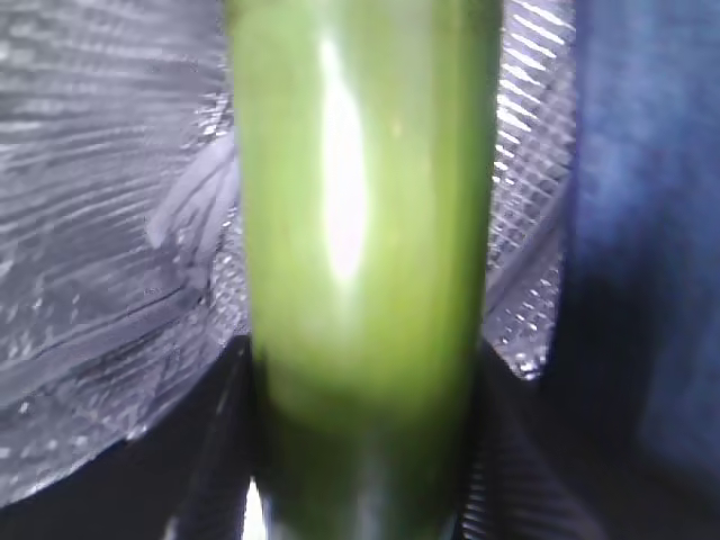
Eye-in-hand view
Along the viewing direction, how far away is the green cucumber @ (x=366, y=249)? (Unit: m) I'd estimate 0.076 meters.
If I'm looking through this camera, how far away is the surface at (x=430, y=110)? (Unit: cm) The surface at (x=430, y=110) sits about 7.2 centimeters away.
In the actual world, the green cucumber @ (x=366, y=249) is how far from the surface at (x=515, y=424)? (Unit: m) Around 0.034 meters.
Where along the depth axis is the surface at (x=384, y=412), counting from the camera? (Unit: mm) Somewhere near 84 millimeters.
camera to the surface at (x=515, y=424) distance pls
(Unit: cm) It's about 8.1 centimeters away.
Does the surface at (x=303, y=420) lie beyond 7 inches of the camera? Nope
